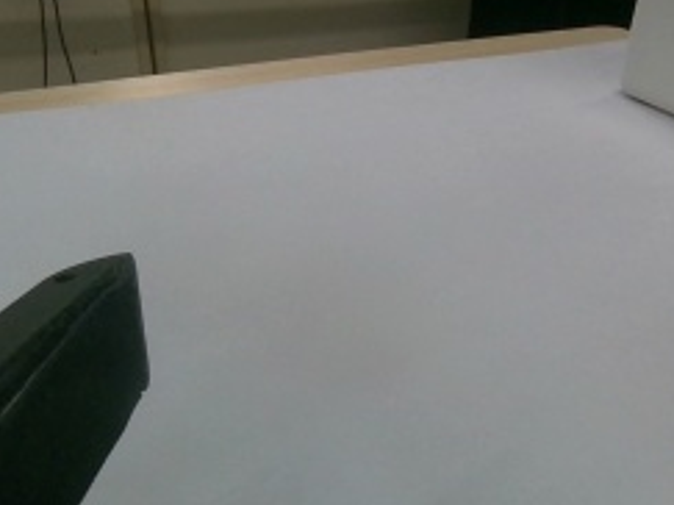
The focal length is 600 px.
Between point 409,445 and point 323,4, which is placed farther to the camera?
point 323,4

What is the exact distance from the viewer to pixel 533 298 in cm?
25.0

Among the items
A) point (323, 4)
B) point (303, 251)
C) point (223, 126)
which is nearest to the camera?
point (303, 251)

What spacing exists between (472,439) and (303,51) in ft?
5.207

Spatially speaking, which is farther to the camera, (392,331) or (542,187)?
(542,187)

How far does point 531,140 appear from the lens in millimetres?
374

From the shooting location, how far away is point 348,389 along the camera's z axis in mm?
207

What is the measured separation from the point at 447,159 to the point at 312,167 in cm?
8.0

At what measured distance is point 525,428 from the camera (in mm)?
196

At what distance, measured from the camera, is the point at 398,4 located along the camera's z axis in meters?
1.711

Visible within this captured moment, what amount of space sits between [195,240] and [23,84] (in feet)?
4.236

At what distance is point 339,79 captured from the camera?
0.432 m

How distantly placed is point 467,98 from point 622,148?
0.361 feet

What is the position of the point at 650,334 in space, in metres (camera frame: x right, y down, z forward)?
(0.124, 0.032, 0.233)

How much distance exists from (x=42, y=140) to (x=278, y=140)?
0.130m

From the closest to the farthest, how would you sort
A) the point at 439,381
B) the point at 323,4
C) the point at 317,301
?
the point at 439,381
the point at 317,301
the point at 323,4

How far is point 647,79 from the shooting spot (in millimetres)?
417

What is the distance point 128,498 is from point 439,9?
1.835 meters

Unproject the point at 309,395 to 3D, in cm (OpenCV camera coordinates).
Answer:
(-0.9, 4.8, 20.5)

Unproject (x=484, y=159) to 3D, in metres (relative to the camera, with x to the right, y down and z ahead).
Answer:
(0.086, -0.054, 0.348)

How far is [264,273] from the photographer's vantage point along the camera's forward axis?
0.256 metres

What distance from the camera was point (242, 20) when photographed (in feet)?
4.991

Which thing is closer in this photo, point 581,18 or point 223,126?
point 223,126
